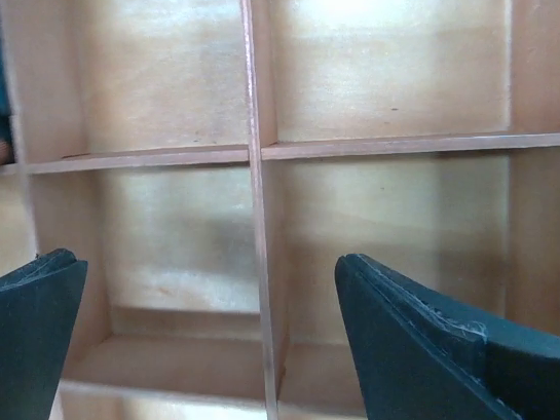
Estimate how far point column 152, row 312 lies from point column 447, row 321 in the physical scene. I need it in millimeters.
It comes to 146 mm.
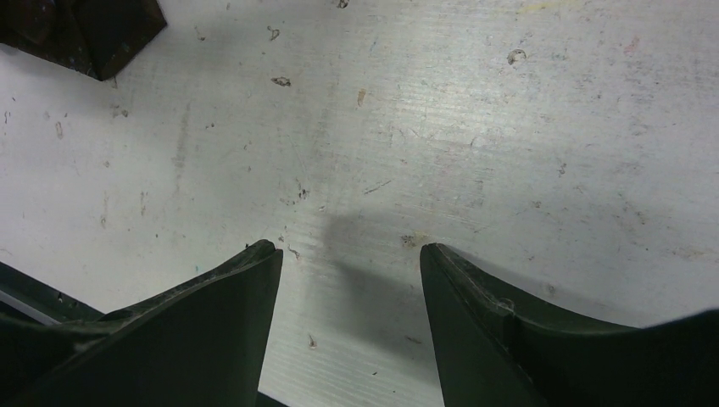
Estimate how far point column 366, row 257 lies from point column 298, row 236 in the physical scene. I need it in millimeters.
It comes to 35 mm.
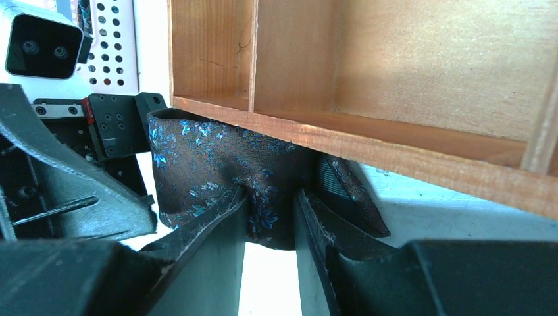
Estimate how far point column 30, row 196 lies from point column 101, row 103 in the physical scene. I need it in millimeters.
It comes to 85 mm.
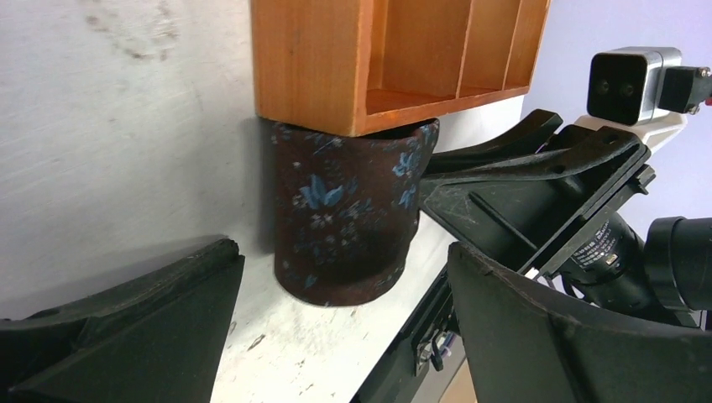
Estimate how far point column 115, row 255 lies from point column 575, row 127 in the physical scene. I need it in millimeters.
It comes to 257 mm.
